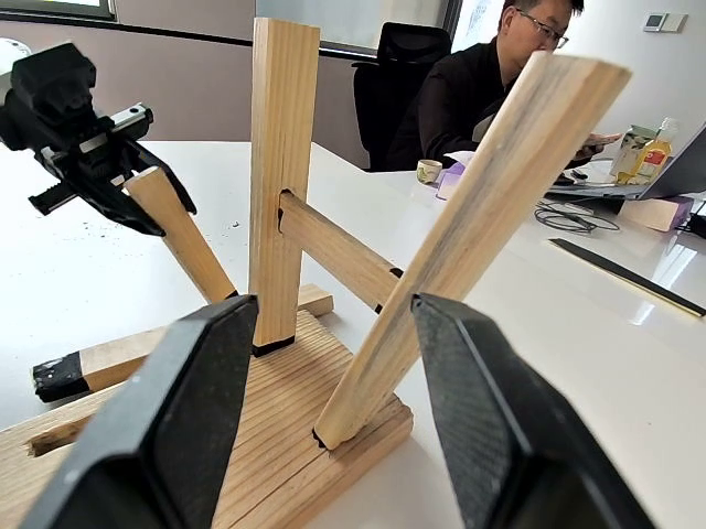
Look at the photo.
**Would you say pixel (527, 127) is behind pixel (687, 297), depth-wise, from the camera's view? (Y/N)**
N

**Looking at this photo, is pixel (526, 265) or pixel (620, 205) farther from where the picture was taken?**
Pixel (620, 205) is farther.

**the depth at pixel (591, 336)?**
Pixel (591, 336) sits about 36.9cm away.

